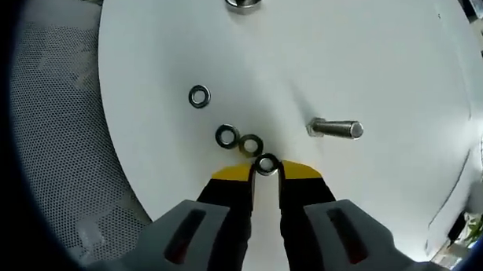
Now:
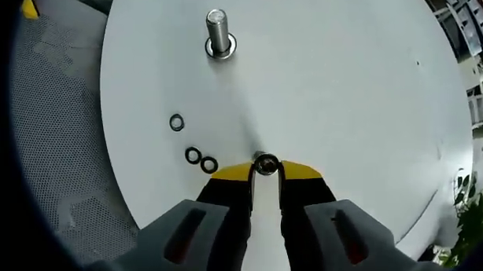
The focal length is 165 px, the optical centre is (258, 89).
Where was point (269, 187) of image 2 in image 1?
[328, 161]
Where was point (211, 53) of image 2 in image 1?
[233, 3]
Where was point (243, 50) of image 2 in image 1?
[270, 1]
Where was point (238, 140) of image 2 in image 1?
[284, 105]
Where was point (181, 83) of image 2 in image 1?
[198, 47]
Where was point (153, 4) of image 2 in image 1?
out of view
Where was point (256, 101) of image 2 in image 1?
[297, 54]
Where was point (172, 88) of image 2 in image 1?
[187, 54]
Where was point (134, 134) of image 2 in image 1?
[145, 123]
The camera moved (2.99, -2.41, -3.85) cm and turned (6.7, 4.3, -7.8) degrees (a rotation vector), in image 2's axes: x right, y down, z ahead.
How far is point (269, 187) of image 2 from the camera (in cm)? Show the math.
Same point in image 1: (328, 161)
Lens distortion: too large to triangulate
Depth by eye ~ 16.0 cm
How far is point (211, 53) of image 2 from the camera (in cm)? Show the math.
Same point in image 1: (233, 3)
Lens distortion: too large to triangulate
Depth by eye ~ 18.5 cm
